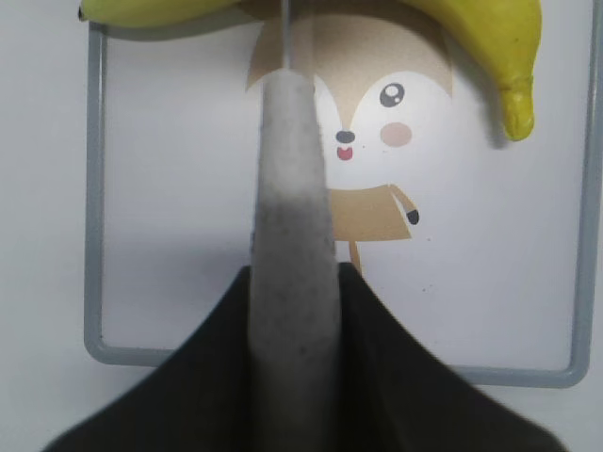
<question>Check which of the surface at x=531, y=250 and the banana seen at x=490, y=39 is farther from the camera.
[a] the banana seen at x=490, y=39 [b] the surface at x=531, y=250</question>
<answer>[b] the surface at x=531, y=250</answer>
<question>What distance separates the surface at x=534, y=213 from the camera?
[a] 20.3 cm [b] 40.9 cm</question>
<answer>[a] 20.3 cm</answer>
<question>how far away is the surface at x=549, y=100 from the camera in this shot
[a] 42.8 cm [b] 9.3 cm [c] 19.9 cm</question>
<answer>[c] 19.9 cm</answer>
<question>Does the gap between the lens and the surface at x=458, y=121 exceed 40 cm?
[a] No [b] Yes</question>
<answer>[a] No</answer>
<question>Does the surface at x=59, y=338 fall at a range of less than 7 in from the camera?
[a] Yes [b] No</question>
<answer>[b] No</answer>
